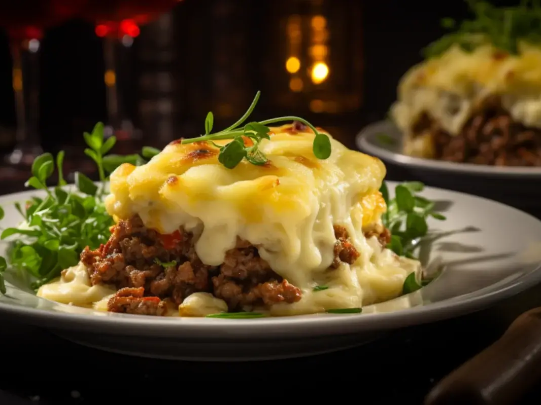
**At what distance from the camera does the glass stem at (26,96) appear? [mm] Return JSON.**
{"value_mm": 856}

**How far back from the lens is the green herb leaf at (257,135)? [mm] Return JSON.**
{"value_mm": 499}

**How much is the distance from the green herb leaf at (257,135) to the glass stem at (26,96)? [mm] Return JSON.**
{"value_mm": 389}

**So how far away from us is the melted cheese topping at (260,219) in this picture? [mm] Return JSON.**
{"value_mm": 466}

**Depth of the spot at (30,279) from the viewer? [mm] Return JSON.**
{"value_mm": 519}

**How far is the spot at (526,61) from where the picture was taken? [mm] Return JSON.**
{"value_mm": 796}

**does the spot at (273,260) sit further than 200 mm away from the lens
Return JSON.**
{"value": true}

